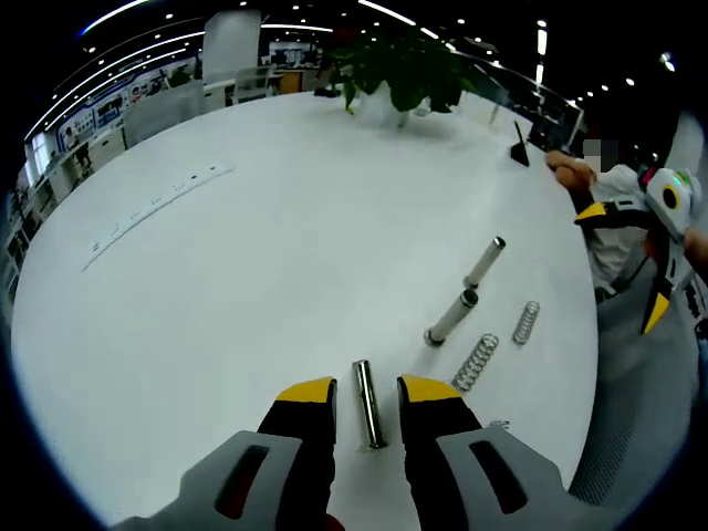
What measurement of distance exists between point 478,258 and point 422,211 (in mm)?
91

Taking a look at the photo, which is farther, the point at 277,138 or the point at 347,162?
the point at 277,138

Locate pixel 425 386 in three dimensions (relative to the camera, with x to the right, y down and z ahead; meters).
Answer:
(0.026, 0.050, 0.088)

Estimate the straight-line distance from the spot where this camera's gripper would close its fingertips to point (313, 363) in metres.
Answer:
0.051

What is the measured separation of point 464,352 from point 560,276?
0.756 feet

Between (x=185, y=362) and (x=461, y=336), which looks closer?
(x=185, y=362)

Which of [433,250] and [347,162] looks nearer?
[433,250]

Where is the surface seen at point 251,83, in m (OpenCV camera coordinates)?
(-1.324, -2.192, 1.891)

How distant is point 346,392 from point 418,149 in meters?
0.466

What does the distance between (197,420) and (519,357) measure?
0.263m

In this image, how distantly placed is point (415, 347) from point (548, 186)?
2.361 ft

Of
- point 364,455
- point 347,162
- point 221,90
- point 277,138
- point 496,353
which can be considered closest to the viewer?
point 364,455

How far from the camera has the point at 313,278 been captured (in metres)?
0.196

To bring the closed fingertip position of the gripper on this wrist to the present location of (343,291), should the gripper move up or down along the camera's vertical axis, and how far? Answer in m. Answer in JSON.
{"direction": "up", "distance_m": 0.040}

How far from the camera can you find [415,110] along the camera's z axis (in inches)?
28.40

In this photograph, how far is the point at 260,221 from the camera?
0.232 metres

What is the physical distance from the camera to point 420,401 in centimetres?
7.9

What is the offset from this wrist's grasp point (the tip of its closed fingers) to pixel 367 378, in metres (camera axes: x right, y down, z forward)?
(-0.001, 0.011, 0.022)

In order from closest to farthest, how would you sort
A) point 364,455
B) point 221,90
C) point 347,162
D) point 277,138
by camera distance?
1. point 364,455
2. point 347,162
3. point 277,138
4. point 221,90

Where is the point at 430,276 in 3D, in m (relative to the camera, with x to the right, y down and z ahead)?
(0.064, 0.007, 0.216)

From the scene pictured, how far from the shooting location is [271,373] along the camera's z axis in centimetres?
13.9

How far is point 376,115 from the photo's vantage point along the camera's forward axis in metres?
0.504

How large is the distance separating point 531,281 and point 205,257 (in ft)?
1.191

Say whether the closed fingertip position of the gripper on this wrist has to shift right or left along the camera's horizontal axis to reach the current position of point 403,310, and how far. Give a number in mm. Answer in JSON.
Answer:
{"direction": "right", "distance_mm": 29}

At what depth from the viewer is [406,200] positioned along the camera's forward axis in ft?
0.966

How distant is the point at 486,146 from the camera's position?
0.618 meters

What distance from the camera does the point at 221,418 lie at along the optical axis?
0.110m
